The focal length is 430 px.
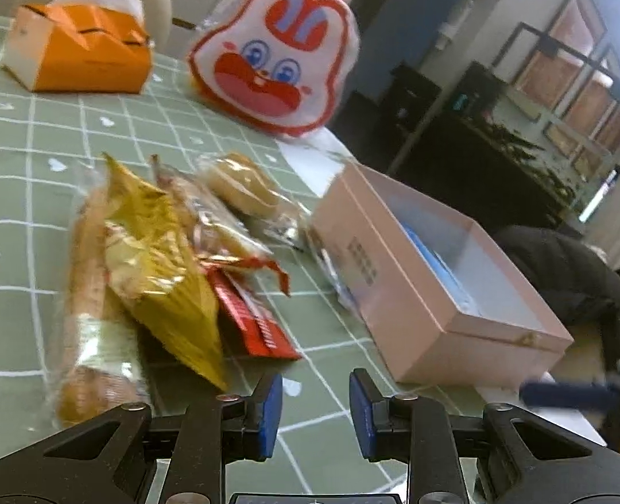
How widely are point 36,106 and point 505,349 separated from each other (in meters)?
0.43

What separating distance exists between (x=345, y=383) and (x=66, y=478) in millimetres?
197

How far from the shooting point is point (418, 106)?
2202 millimetres

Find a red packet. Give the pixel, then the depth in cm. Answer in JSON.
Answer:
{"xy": [254, 326], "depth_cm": 20.3}

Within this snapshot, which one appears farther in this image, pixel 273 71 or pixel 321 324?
pixel 273 71

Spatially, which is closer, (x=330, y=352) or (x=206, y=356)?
(x=206, y=356)

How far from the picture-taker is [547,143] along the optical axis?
207.2 centimetres

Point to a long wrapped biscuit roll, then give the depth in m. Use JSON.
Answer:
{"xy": [88, 309], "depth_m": 0.149}

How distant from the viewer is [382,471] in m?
0.20

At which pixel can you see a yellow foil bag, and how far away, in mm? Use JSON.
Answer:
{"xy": [163, 262], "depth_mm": 157}

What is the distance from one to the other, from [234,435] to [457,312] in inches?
7.31

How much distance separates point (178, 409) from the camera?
0.559 feet

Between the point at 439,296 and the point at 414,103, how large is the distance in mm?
2196

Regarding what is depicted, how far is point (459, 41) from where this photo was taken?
2.05m

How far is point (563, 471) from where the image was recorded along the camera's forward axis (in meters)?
0.06

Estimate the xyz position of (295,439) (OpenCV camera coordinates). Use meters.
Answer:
(-0.007, 0.089, 0.190)

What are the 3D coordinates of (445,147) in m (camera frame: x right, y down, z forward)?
(0.707, -0.555, 2.139)

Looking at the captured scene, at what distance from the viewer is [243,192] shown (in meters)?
0.29

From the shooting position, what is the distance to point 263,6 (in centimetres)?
46.2

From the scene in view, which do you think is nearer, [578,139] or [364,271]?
[364,271]
